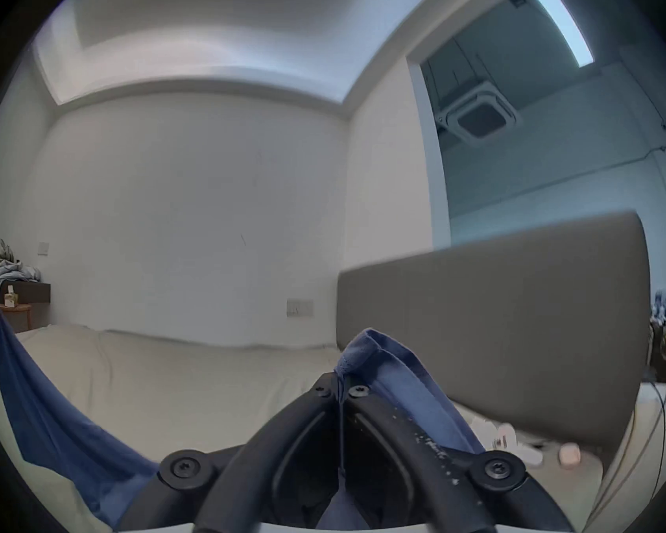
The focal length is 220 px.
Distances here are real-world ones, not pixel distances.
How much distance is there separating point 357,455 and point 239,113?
200.4 centimetres

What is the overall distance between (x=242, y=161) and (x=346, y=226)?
0.879 meters

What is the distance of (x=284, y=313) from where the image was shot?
1387mm

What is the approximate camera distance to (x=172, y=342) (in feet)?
3.568

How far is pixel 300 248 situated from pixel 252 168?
669mm

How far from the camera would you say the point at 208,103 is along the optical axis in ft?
4.297

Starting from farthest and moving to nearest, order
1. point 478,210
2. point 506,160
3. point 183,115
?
point 478,210 → point 506,160 → point 183,115

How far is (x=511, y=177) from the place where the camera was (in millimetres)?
2908

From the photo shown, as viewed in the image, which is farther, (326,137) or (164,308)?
(326,137)

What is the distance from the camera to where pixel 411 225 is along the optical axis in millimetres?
913

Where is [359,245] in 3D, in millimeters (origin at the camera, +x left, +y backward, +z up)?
(-160, -1333, 130)

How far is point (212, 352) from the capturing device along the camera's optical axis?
1.057 meters

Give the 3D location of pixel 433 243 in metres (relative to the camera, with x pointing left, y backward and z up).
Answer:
(-0.390, -0.808, 0.093)

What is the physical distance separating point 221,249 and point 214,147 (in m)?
0.758

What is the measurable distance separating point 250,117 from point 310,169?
675 millimetres

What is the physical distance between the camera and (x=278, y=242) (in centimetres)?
143.3

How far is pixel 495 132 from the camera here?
7.706 feet

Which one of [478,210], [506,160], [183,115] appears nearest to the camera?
[183,115]

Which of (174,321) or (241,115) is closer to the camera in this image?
(174,321)

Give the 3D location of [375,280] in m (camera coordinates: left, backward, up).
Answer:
(-0.193, -1.012, -0.064)

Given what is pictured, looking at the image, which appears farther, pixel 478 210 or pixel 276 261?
pixel 478 210

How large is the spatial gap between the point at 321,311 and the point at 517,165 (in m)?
4.099

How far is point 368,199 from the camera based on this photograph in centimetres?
129.1
